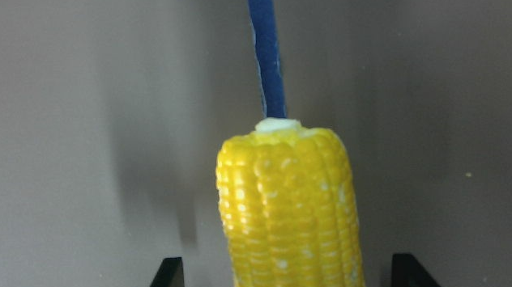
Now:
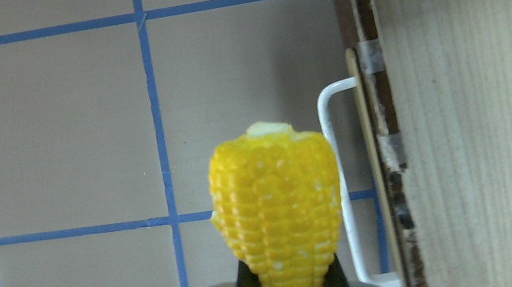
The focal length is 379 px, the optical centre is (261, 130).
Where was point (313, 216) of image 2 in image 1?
moved
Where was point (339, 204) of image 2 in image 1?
moved
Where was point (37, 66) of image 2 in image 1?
out of view
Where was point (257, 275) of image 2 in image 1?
moved
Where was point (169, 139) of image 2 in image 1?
hidden
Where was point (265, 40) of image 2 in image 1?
out of view
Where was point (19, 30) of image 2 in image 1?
out of view
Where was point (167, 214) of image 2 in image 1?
out of view
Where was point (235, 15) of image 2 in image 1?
out of view
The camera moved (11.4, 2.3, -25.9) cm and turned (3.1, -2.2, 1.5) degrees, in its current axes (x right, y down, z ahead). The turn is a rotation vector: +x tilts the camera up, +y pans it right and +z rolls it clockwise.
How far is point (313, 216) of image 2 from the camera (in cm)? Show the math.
Match in image 1: it moved, so can't triangulate
Depth ≈ 12.7 cm
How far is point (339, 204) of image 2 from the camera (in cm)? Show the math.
Match in image 1: it moved, so can't triangulate
Depth ≈ 13.6 cm
